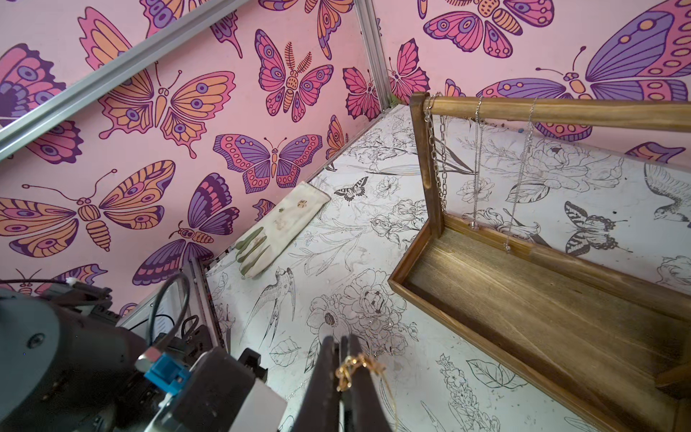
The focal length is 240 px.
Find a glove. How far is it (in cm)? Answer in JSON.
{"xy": [265, 240], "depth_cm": 58.3}
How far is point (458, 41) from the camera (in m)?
0.522
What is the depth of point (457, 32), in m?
0.512
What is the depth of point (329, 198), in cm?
59.9
